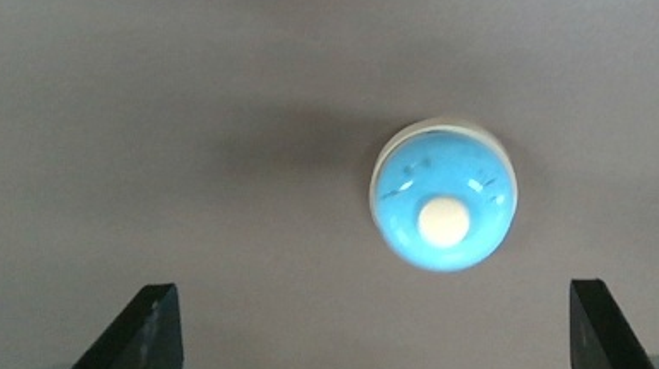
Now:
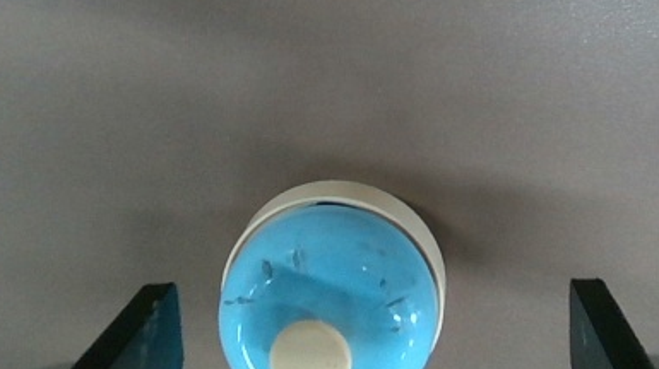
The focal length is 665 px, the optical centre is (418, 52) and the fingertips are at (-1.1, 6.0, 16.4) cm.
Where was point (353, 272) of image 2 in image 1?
[462, 166]
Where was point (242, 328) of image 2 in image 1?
[395, 209]
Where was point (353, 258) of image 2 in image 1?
[460, 159]
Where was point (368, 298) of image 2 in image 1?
[473, 180]
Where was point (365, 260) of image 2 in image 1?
[467, 159]
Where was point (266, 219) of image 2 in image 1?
[397, 144]
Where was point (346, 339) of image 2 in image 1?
[464, 204]
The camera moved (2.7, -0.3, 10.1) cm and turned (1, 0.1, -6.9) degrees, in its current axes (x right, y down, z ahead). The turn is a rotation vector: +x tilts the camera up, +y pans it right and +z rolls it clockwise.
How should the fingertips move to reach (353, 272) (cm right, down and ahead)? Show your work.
In image 1: (462, 166)
Lens distortion: small
Corrected for the turn = (462, 166) rotated by (-1, -0.1, 6.9) degrees = (446, 182)
Shift in x = 446 − 353 = 93 px
Pixels from centre = 446 − 418 = 28 px
Depth = (focal length × move right − pixels from centre × move ahead) ÷ shift = (665 × 2.7 − 28 × 10.1) ÷ 93 = (1795.5 − 282.8) ÷ 93 = 1512.7 ÷ 93 = 16.3 cm
Right of the camera = (x − centre x) × depth ÷ focal length = (353 − 418) × 16.3 ÷ 665 = -1.6 cm
Down from the camera = (y − centre y) × depth ÷ focal length = (272 − 52) × 16.3 ÷ 665 = 5.4 cm
From the fingertips = (right, down, depth) − fingertips = (-1.6, 5.4, 16.3) − (-1.1, 6.0, 16.4) = (-0.5, -0.6, -0.1) cm
Would the fingertips close on that exact spot? yes
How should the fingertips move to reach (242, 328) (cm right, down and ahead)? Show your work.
In image 1: (395, 209)
Lens distortion: small
Corrected for the turn = (395, 209) rotated by (-1, -0.1, 6.9) degrees = (374, 217)
Shift in x = 374 − 242 = 132 px
Pixels from centre = 374 − 418 = -44 px
Depth = (focal length × move right − pixels from centre × move ahead) ÷ shift = (665 × 2.7 − (-44) × 10.1) ÷ 132 = (1795.5 − (-444.4)) ÷ 132 = 2239.9 ÷ 132 = 17.0 cm
Right of the camera = (x − centre x) × depth ÷ focal length = (242 − 418) × 17.0 ÷ 665 = -4.5 cm
Down from the camera = (y − centre y) × depth ÷ focal length = (328 − 52) × 17.0 ÷ 665 = 7.1 cm
From the fingertips = (right, down, depth) − fingertips = (-4.5, 7.1, 17.0) − (-1.1, 6.0, 16.4) = (-3.4, 1.1, 0.6) cm
Would the fingertips close on that exact spot? maybe
